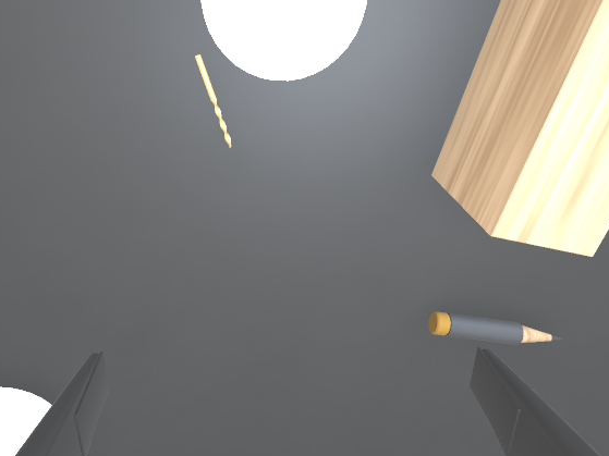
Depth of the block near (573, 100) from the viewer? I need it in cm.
~23.3 centimeters
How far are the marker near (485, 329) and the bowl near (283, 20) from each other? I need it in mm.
~242 millimeters
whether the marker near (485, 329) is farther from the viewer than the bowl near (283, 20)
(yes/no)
Yes
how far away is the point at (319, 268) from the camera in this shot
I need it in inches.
~13.9 inches
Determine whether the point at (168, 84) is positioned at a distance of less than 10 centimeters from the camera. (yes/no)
No
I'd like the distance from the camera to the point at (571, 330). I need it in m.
~0.400 meters
